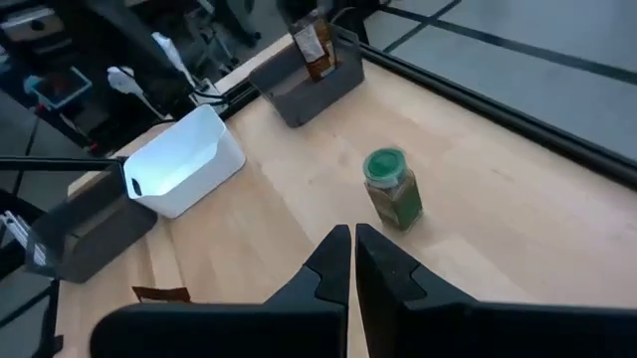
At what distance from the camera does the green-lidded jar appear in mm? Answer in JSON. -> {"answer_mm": 322}
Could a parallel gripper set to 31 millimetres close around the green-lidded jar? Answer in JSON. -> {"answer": false}
